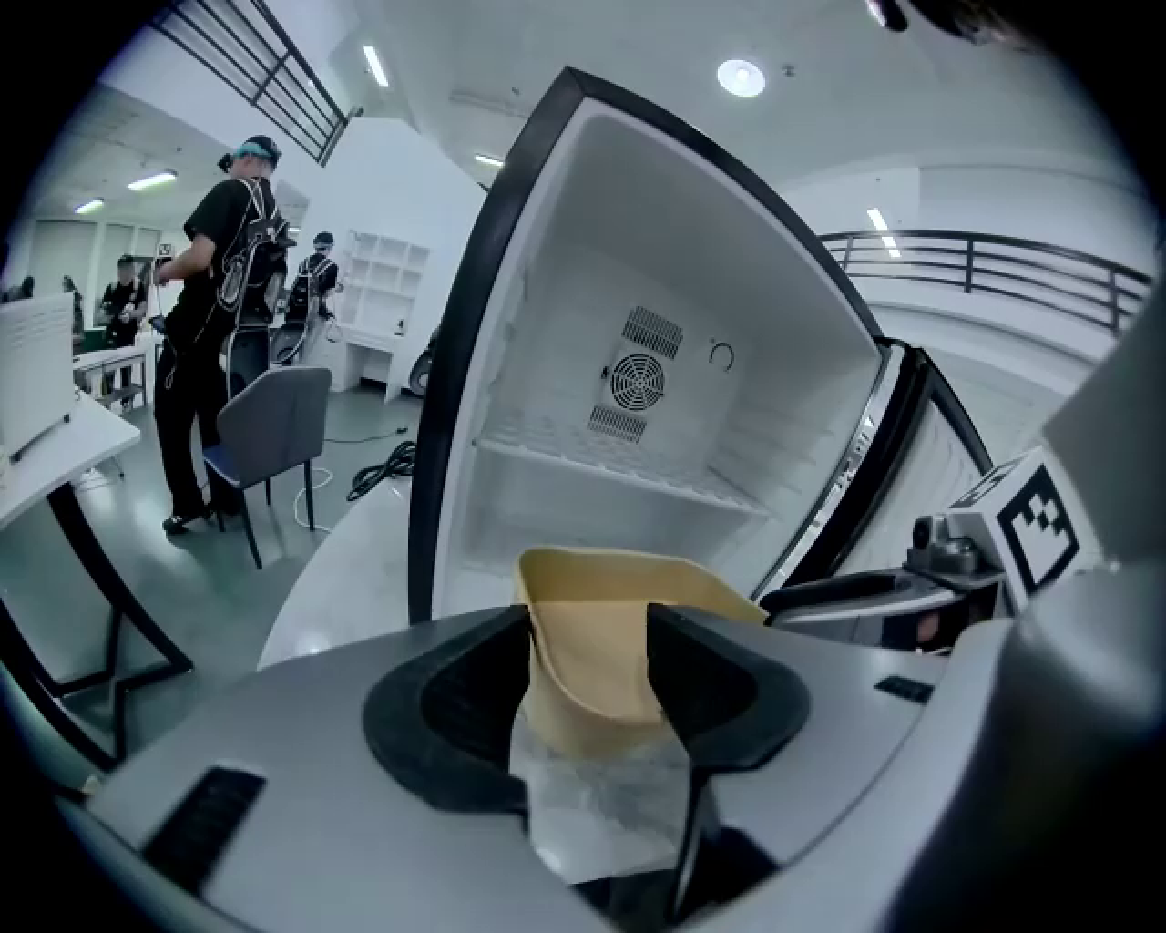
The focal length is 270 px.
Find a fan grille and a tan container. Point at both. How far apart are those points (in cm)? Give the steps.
Fan grille: at (638, 378), depth ≈ 36.2 cm
Tan container: at (585, 671), depth ≈ 11.8 cm
Gap across the image ≈ 23.6 cm
Depth gap = 36.2 − 11.8 = 24.4 cm
Distance = √(gap across the image² + depth gap²) = √(23.6² + 24.4²) = 33.9 cm
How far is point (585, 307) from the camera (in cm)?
32.4
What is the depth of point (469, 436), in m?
0.166
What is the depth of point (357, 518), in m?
0.351
